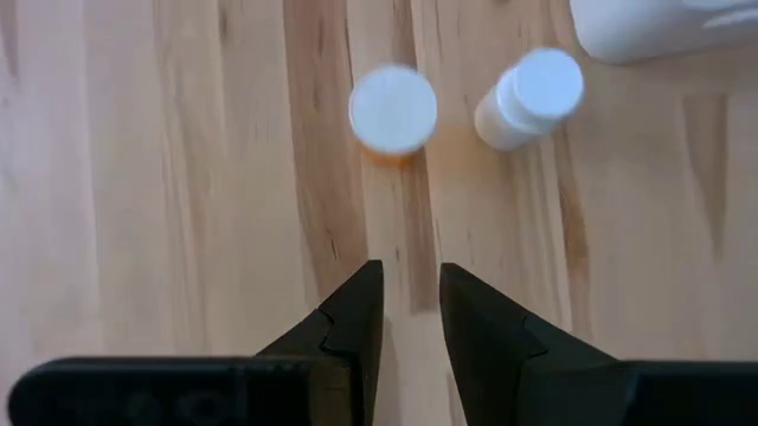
If you swept your gaze across the photo from one side edge to the other, which edge, left or right, should you start from to reach the bottle at pixel (535, 96) as early as possible? right
A point one quarter of the way from the bottle at pixel (535, 96) toward the white cap at pixel (393, 99) lies on which side of the bottle at pixel (535, 96), left or right? left
